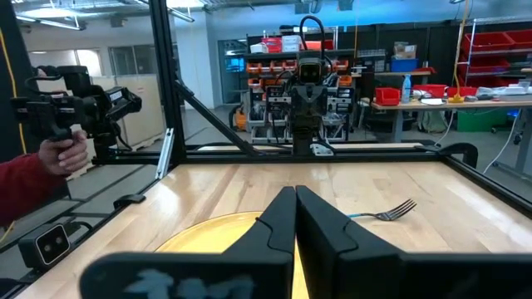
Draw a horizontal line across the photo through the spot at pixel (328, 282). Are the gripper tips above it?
yep
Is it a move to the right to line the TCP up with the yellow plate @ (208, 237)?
nope
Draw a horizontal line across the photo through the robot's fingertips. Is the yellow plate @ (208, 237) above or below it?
below
